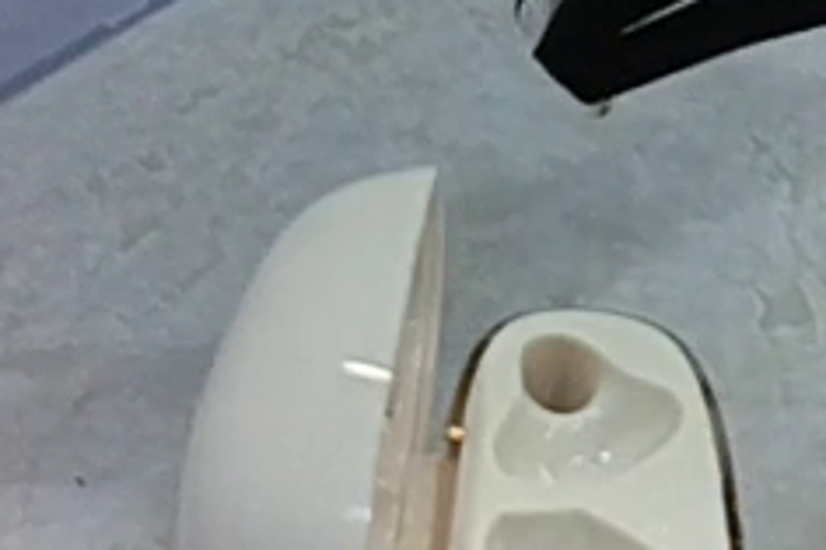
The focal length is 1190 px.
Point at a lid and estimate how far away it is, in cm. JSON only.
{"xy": [309, 443], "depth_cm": 7.8}
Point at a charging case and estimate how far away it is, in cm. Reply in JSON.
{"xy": [551, 537], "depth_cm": 8.5}
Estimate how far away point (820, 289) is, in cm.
59.4
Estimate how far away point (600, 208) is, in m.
0.652
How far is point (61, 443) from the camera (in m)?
0.483
